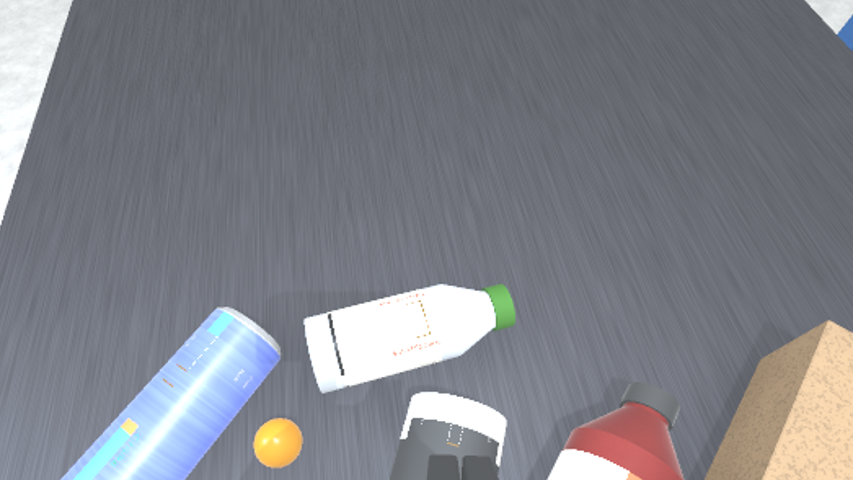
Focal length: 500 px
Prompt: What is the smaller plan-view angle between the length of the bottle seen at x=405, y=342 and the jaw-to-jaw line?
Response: 18 degrees

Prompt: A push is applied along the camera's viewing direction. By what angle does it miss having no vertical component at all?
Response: 56 degrees

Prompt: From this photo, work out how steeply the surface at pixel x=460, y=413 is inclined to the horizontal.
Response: 2 degrees

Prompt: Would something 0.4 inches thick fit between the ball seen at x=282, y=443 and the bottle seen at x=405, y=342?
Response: yes

